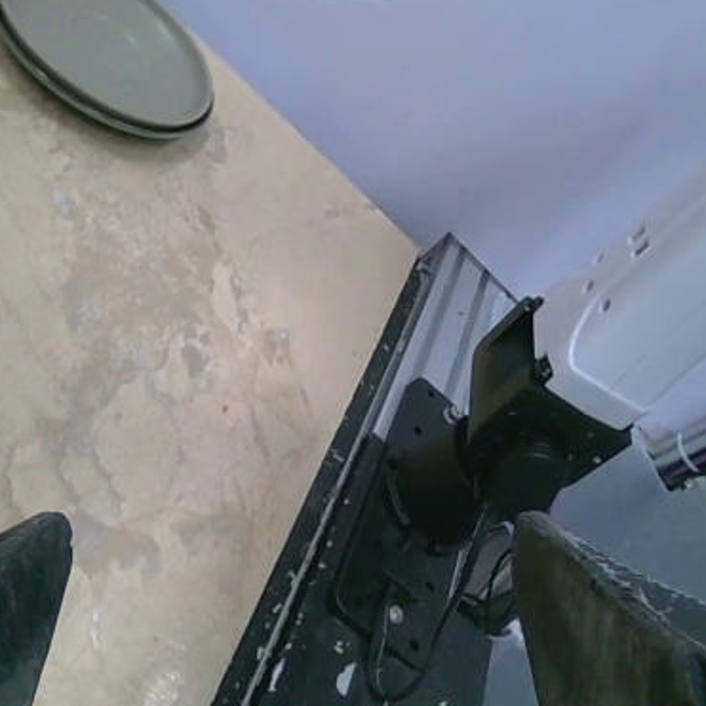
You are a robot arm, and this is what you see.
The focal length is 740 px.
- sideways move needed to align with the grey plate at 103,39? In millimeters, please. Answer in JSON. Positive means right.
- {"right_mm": -137}
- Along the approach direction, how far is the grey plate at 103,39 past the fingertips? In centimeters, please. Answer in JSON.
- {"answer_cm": 41.6}
